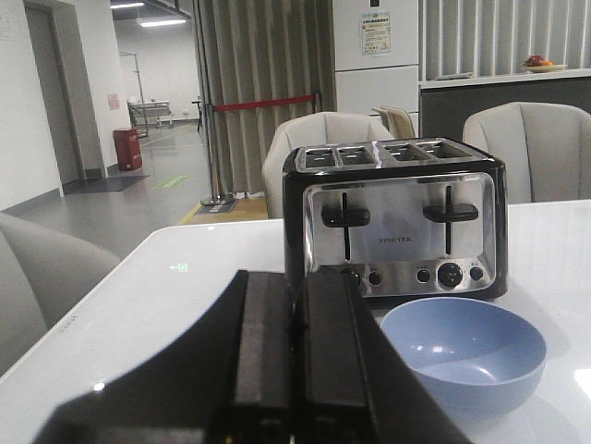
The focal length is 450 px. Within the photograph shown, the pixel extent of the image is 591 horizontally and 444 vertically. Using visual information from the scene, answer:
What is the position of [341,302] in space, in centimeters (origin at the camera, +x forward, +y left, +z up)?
(10.2, -1.0, -2.3)

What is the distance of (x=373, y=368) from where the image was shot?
0.080 meters

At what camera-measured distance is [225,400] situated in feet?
0.230

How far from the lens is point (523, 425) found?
1.189 ft

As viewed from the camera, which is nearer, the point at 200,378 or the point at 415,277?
the point at 200,378

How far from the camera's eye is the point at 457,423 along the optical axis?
37.0 cm

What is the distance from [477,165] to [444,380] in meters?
0.259

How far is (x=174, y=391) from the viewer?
69 millimetres

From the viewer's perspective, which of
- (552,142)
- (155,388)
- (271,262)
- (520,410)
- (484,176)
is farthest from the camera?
(552,142)

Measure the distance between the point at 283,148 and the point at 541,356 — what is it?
1.242 m

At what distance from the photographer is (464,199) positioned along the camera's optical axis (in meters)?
0.509

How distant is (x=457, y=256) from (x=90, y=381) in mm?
417

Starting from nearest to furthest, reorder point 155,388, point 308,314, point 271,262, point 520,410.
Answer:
point 155,388
point 308,314
point 520,410
point 271,262

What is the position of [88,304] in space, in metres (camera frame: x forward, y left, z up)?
(0.634, 0.289, -0.143)

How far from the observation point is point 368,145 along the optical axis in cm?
70.1

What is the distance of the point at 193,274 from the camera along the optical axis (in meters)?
0.708

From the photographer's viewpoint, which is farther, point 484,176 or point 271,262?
point 271,262

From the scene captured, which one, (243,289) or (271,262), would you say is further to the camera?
(271,262)

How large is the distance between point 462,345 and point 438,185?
17.0 centimetres

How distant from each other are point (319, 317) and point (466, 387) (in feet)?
0.924

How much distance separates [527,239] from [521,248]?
1.84 inches

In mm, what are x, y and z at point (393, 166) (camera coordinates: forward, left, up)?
(513, -111, 40)

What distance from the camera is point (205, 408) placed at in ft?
0.215
